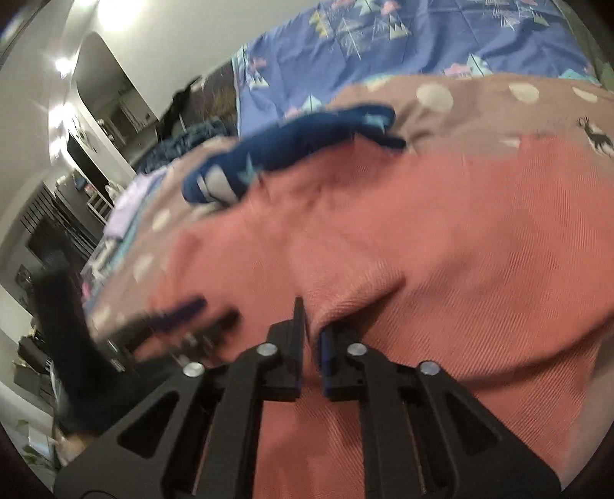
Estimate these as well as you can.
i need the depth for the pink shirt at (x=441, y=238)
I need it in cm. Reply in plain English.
Along the camera's viewing axis, the pink shirt at (x=441, y=238) is 12.7 cm out.
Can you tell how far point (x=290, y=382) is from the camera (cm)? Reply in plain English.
Point (x=290, y=382) is at a depth of 7.0 cm.
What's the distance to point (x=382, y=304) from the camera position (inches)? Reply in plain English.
In camera coordinates, point (x=382, y=304) has a depth of 4.8 in.
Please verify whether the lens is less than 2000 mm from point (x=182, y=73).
Yep.
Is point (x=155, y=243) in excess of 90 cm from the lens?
Nope.
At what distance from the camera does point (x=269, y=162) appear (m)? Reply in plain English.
The depth of point (x=269, y=162) is 0.252 m.
